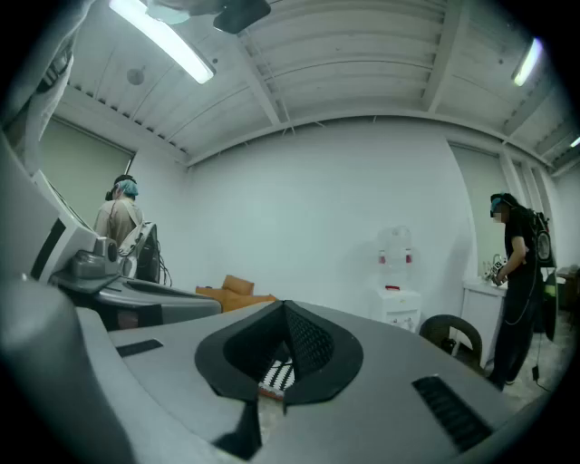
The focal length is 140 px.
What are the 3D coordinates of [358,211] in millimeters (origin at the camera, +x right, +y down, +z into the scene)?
(646, -186, 1190)

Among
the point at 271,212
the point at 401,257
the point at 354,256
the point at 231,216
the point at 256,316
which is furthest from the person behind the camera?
the point at 231,216

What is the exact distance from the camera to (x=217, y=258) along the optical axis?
1.646 m

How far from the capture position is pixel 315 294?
1.190 metres

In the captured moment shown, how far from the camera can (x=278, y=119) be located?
4.605 feet

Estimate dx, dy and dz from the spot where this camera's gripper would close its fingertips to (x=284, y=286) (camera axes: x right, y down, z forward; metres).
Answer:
(-0.041, 0.496, 1.198)

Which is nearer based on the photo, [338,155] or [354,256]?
[354,256]

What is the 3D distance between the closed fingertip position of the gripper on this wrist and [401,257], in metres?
1.038

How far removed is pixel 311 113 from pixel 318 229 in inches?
55.19

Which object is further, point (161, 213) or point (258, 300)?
point (161, 213)

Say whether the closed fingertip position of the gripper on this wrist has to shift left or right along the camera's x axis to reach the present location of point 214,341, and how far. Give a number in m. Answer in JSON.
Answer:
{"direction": "left", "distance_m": 0.028}

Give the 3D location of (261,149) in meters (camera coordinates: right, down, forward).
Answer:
(-0.383, -1.140, 1.731)

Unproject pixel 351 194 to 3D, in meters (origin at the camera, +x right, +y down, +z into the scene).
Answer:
(0.602, -0.361, 1.237)

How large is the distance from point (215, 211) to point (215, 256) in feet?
2.107

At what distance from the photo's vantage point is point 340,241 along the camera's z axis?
120.3 centimetres

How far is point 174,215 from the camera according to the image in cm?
194.1

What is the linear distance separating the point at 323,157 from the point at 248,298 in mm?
1681

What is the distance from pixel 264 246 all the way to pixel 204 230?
1.057m

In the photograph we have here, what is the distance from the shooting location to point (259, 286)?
54.64 inches

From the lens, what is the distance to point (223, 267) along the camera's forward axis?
1591 millimetres

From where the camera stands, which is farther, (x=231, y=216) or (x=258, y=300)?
(x=231, y=216)

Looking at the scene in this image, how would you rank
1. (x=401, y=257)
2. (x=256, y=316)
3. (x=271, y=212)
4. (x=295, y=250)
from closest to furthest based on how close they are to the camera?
(x=256, y=316) → (x=401, y=257) → (x=295, y=250) → (x=271, y=212)

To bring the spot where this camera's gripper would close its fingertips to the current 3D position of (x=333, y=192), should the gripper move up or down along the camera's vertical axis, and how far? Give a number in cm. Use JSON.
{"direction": "up", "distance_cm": 44.2}

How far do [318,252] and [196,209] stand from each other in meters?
2.021

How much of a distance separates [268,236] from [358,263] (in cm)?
92.4

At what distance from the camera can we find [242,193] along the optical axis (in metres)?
1.690

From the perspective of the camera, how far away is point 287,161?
154.7 centimetres
